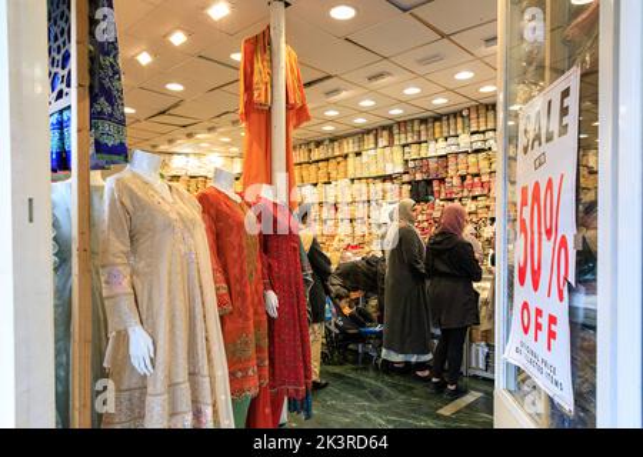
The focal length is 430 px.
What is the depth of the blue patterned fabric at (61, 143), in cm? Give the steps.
Opposite edges: (60, 109), (60, 171)
Physical span ≈ 18.6 cm
Span in the image = 171 - 109 = 62 px
Distance from the camera = focal length × physical span / span in the image = 430 × 18.6 / 62 = 129.0 cm
